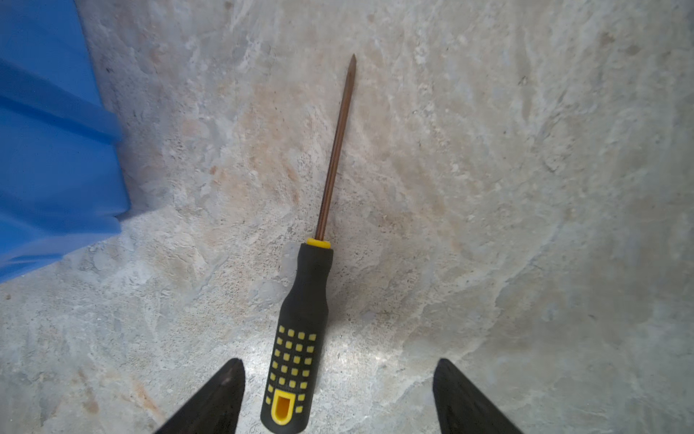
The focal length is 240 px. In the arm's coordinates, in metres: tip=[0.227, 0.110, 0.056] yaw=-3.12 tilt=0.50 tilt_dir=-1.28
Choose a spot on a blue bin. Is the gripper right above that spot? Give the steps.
Blue bin: pixel (63, 195)
Spot straight below the gripper: (352, 321)
Gap right in the image ≈ -0.138 m
Gap up in the image ≈ 0.063 m
Image right, in the arm's axes = (cos(yaw), sin(yaw)) = (cos(-3.12), sin(-3.12)) = (-1.000, -0.022)
Image up, in the arm's axes = (-sin(yaw), cos(yaw)) = (0.022, -1.000)
Move = gap right × image right + gap up × image up = -0.138 × (-1.000, -0.022) + 0.063 × (0.022, -1.000) = (0.139, -0.060) m
New position = tip + move = (0.227, 0.110) + (0.139, -0.060) = (0.366, 0.050) m
Length of the move = √(0.139² + (-0.060)²) = 0.151 m
Lined up (within 0.02 m)? 0.151 ≥ 0.02, so no
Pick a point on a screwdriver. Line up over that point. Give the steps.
Screwdriver: pixel (300, 333)
Spot straight below the gripper: (352, 321)
Gap right in the image ≈ -0.023 m
Gap up in the image ≈ 0.001 m
Image right, in the arm's axes = (cos(yaw), sin(yaw)) = (cos(-3.12), sin(-3.12)) = (-1.000, -0.022)
Image up, in the arm's axes = (-sin(yaw), cos(yaw)) = (0.022, -1.000)
Move = gap right × image right + gap up × image up = -0.023 × (-1.000, -0.022) + 0.001 × (0.022, -1.000) = (0.023, 0.000) m
New position = tip + move = (0.227, 0.110) + (0.023, 0.000) = (0.250, 0.110) m
Length of the move = √(0.023² + 0.000²) = 0.023 m
Already lined up (within 0.02 m)? 0.023 ≥ 0.02, so no
